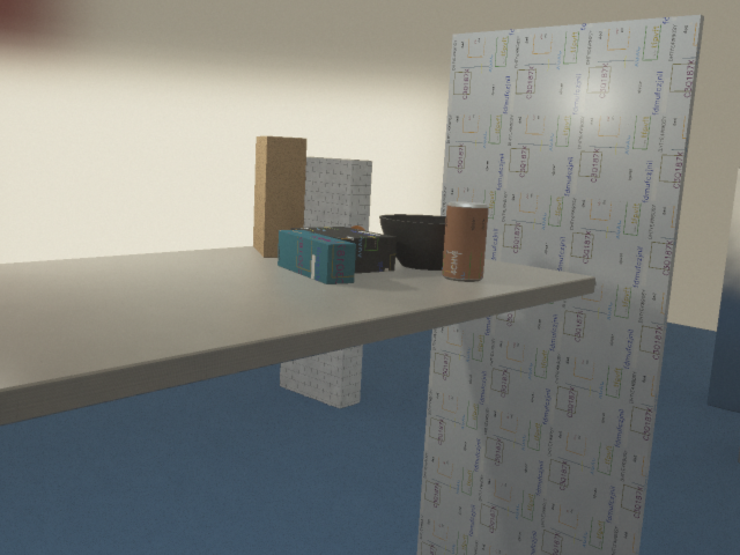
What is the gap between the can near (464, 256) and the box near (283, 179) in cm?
27.0 cm

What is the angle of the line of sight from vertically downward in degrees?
80 degrees

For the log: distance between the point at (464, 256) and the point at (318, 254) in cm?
23.2 cm

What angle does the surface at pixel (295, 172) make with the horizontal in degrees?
90 degrees

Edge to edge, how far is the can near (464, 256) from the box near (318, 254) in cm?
16.5 cm

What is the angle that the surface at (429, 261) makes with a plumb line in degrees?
37 degrees

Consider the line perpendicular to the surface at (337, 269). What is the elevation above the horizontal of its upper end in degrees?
0 degrees

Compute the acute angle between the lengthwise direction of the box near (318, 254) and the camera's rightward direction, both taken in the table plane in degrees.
59 degrees

